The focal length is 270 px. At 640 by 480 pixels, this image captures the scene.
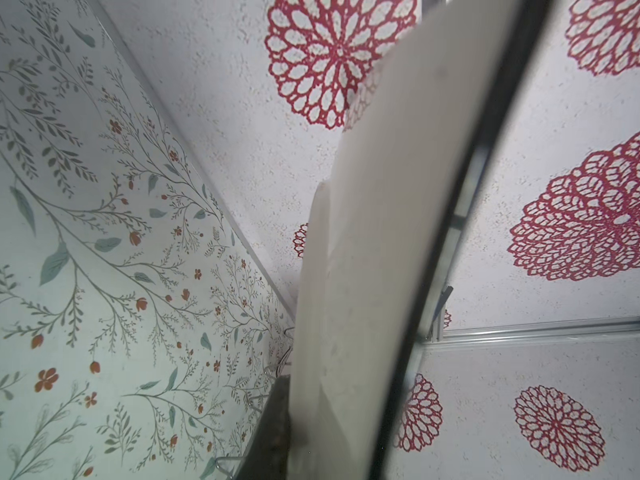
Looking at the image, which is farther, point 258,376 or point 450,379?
point 450,379

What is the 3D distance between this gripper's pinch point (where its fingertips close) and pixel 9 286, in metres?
0.264

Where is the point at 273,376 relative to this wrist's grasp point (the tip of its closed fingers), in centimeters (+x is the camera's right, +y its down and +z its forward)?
(-10.5, 24.1, 51.7)

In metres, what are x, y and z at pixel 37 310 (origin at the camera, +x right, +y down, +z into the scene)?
(-0.238, 0.056, 0.216)

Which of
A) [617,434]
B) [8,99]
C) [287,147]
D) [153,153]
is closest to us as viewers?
[8,99]

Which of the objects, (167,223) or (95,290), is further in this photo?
(167,223)

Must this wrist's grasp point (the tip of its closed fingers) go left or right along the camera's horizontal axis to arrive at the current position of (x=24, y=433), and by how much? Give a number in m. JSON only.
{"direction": "left", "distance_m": 0.223}

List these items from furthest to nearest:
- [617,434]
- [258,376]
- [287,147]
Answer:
1. [617,434]
2. [258,376]
3. [287,147]

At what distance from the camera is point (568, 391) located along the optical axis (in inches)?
29.22

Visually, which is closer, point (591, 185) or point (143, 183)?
point (143, 183)

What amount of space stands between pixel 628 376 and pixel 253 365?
3.131ft

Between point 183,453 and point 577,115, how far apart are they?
71.7 cm

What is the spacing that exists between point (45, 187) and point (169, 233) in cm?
14.7

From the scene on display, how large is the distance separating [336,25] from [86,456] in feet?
1.718

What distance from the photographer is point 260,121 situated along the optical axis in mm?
447

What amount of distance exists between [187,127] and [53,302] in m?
0.322

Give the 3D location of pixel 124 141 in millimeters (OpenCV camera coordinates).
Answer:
(-244, -115, 323)

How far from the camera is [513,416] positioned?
2.424 ft

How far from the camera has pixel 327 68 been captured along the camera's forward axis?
0.392m

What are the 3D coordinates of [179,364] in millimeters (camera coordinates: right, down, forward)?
(-190, 156, 355)

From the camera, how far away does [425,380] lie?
0.846 metres

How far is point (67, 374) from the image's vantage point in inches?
9.07

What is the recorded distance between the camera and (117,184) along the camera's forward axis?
1.002 ft

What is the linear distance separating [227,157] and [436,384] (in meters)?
0.835

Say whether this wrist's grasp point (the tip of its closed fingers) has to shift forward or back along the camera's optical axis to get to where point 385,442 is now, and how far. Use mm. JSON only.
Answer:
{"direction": "back", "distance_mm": 30}

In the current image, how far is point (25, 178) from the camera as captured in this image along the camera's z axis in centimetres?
22.0

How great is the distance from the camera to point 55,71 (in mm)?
257
